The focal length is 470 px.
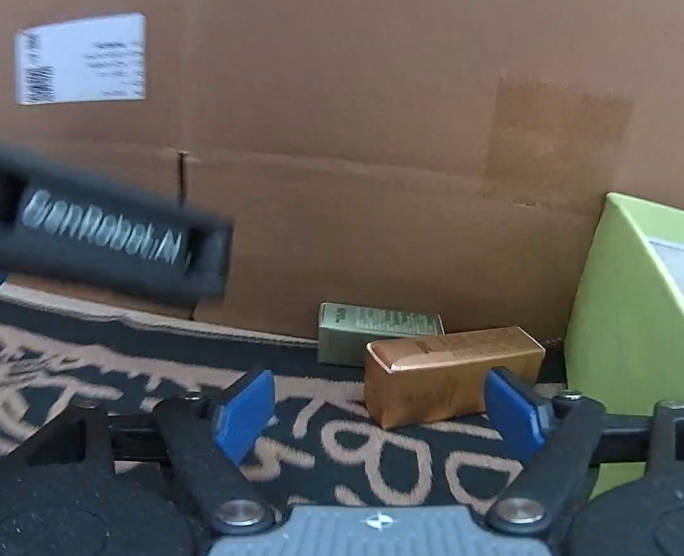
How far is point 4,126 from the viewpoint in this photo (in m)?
0.209

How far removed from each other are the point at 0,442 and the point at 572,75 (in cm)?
29.8

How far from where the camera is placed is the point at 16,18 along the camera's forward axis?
0.181 metres

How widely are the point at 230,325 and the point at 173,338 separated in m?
0.035

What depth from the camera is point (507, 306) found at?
0.243 m

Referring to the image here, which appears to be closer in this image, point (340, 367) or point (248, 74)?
point (248, 74)

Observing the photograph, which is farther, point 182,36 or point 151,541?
point 182,36

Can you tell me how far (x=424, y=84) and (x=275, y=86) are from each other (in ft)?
0.219

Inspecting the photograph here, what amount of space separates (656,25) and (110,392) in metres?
0.309

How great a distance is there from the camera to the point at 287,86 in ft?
0.650

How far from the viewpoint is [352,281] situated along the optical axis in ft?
0.790

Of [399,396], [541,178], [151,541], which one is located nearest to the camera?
[151,541]

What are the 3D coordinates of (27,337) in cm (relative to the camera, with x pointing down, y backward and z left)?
(3.3, -21.1, 16.9)

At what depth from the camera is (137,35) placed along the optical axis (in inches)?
7.38

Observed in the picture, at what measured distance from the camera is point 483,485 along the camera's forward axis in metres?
0.167

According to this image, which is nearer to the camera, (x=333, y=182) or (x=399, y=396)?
(x=399, y=396)

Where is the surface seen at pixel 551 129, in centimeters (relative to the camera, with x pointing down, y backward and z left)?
(-7.0, -20.0, -9.8)

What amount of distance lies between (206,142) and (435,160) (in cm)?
10.8

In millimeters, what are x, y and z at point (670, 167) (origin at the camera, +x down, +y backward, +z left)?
(-58, -203, -174)

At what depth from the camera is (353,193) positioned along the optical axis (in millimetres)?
220

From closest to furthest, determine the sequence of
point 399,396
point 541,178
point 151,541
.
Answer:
point 151,541
point 399,396
point 541,178

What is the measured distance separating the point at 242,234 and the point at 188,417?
154mm

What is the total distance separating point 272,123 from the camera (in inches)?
8.13
